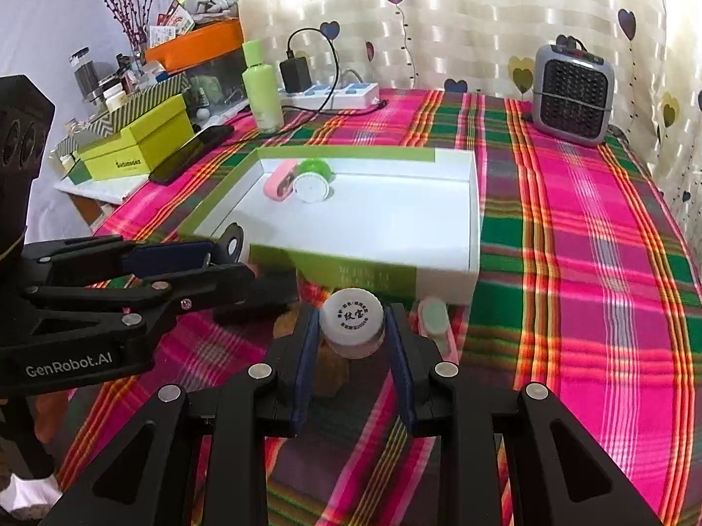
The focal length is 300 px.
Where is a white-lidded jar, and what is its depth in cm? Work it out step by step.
Position in the image: (351, 318)
Endpoints: (351, 288), (351, 359)
Span in pixels = 359 − 288 = 71 px
Actual span ≈ 3.0 cm
Depth = focal length × actual span ÷ span in pixels = 300 × 3.0 ÷ 71 = 12.7 cm
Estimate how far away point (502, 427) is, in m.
0.062
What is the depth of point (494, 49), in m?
0.440
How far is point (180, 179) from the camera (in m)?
0.393
